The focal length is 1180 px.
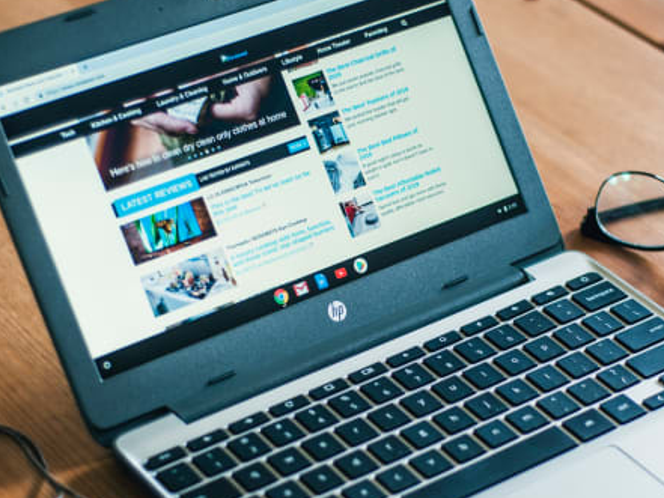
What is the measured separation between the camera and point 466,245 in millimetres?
909

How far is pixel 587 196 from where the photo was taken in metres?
1.05

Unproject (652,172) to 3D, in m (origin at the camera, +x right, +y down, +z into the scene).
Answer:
(0.29, -0.07, 1.08)

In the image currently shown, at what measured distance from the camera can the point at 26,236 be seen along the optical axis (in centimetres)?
78

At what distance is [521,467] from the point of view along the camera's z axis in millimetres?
763

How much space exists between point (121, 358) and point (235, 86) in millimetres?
210

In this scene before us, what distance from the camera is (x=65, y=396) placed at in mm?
870

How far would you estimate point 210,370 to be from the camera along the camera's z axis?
2.69ft

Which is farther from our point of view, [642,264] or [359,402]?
[642,264]

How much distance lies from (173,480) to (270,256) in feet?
0.58

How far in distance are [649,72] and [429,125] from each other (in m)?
0.38

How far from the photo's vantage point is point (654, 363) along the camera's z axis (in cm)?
84

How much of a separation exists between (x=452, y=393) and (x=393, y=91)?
237mm

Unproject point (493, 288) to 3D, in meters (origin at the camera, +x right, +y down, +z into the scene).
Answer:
(0.12, 0.03, 0.91)

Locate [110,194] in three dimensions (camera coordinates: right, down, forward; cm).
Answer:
(-15, -4, 80)

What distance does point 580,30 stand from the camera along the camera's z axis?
1.24 meters

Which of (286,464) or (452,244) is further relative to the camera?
(452,244)

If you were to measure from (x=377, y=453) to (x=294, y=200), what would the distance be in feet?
0.65

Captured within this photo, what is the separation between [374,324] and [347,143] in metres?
0.13

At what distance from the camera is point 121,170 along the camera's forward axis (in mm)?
808
